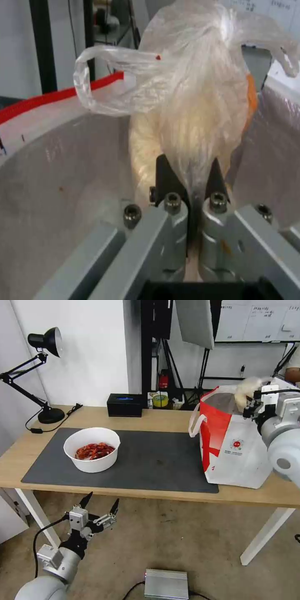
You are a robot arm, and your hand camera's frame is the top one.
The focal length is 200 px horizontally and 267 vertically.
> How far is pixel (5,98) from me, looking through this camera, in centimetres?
roughly 65.8 centimetres
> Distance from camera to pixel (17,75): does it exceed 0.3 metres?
yes
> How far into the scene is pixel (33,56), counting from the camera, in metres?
roughly 0.815 metres
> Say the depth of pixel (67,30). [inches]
roughly 39.9 inches
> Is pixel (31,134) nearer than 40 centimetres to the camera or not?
yes
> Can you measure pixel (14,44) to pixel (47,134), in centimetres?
roughly 68.6 centimetres
